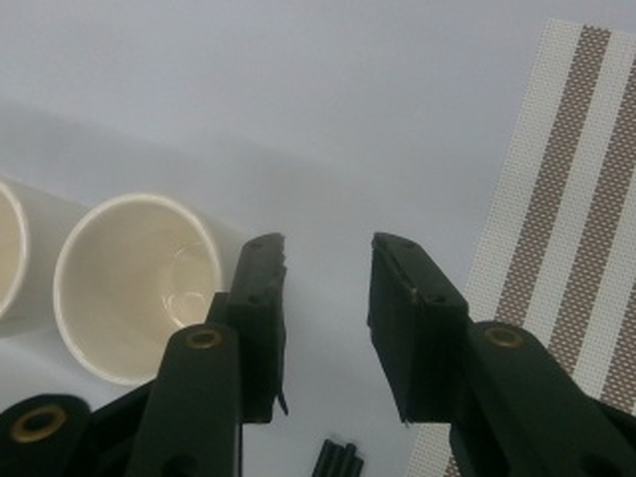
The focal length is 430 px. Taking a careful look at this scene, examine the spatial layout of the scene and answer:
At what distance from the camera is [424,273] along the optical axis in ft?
0.28

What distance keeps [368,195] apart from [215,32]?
0.12 meters

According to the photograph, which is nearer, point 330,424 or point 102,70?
point 330,424

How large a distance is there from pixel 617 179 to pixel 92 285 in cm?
21.1

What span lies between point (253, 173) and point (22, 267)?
0.10 metres

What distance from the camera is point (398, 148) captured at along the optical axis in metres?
0.20

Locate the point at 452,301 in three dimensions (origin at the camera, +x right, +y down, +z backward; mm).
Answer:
(23, 11, -75)

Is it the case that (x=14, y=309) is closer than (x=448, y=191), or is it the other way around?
(x=14, y=309)

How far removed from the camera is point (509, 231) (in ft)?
0.61

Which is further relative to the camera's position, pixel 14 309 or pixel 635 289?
pixel 635 289

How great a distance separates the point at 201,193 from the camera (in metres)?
0.21

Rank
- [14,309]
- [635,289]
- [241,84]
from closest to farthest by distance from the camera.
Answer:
[14,309], [635,289], [241,84]

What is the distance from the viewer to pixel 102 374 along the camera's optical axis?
0.440 feet

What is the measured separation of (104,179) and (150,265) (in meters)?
0.06

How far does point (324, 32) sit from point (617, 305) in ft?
0.57

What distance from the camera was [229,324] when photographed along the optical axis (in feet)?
0.25

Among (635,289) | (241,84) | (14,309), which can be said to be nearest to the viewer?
(14,309)

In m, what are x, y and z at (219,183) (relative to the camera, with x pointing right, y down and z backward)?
(-0.048, -0.027, -0.209)

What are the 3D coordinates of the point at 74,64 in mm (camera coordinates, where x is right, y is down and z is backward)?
(-136, -97, -231)

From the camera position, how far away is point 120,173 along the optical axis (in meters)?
0.22

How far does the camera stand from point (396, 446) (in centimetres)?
18.3

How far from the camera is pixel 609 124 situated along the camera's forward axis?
187 millimetres

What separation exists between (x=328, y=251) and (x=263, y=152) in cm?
5.8
